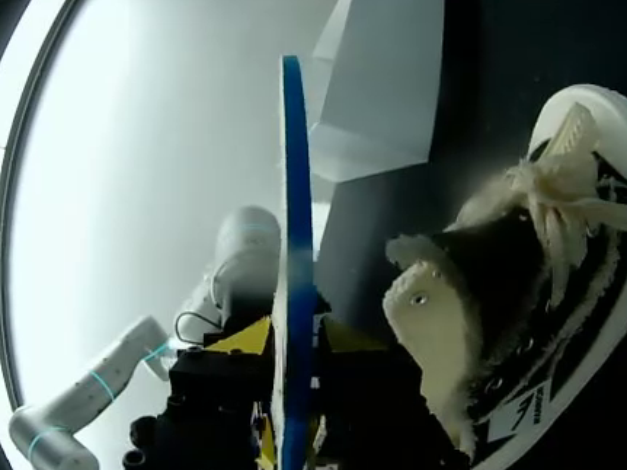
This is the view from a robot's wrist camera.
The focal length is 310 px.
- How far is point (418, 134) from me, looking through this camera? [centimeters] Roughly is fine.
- 34 cm
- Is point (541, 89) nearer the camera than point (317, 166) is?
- yes
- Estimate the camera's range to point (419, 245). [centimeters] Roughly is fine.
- 10 cm
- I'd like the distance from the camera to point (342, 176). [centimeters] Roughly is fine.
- 60 cm
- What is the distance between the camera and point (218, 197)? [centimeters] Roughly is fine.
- 150 cm
